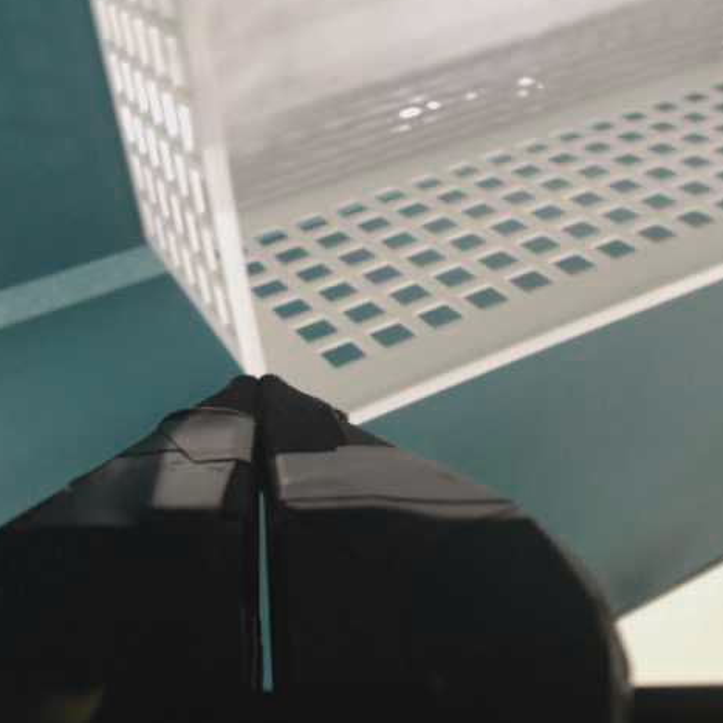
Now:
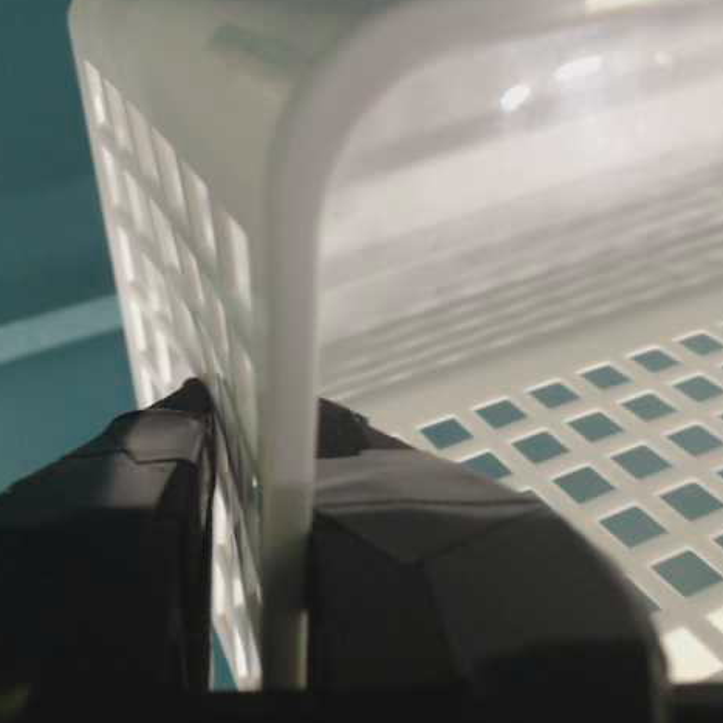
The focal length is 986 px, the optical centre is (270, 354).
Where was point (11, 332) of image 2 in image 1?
[125, 266]
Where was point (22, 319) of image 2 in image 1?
[135, 254]
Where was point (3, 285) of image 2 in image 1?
[119, 220]
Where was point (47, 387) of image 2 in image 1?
[156, 321]
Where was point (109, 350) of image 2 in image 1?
hidden
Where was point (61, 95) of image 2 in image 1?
hidden
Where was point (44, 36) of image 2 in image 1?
out of view
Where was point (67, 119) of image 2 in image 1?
hidden
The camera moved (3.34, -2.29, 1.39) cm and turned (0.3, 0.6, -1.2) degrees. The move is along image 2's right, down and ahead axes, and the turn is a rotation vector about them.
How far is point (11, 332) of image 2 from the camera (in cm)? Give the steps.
Match in image 1: (125, 266)
Lens distortion: small
With the camera's turn undone = (125, 266) rotated by (-0.3, -0.6, 1.2) degrees = (116, 268)
Parallax in x = 116 − 11 = 105 px
Pixels from centre = 116 − 270 = -154 px
Depth = (focal length × move right − pixels from centre × move ahead) / parallax = (986 × 3.34 − (-154) × 1.39) / 105 = (3293.24 − (-214.06)) / 105 = 3507.3 / 105 = 33.4 cm
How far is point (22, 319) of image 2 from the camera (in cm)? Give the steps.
Match in image 1: (135, 254)
Lens distortion: small
With the camera's turn undone = (135, 254) rotated by (-0.3, -0.6, 1.2) degrees = (127, 256)
Parallax in x = 127 − 22 = 105 px
Pixels from centre = 127 − 270 = -143 px
Depth = (focal length × move right − pixels from centre × move ahead) / parallax = (986 × 3.34 − (-143) × 1.39) / 105 = (3293.24 − (-198.77)) / 105 = 3492.01 / 105 = 33.3 cm
